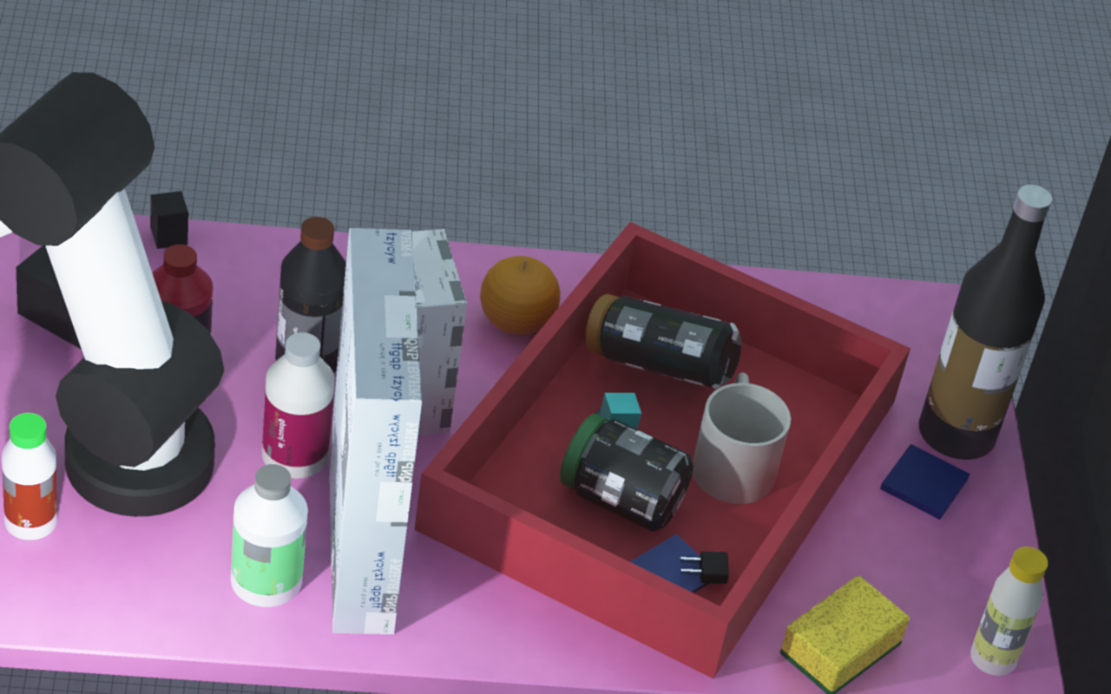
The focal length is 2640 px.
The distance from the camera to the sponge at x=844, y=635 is 228 cm.
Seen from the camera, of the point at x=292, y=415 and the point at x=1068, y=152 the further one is the point at x=1068, y=152.
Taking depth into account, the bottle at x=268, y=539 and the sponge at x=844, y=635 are 50 cm apart.
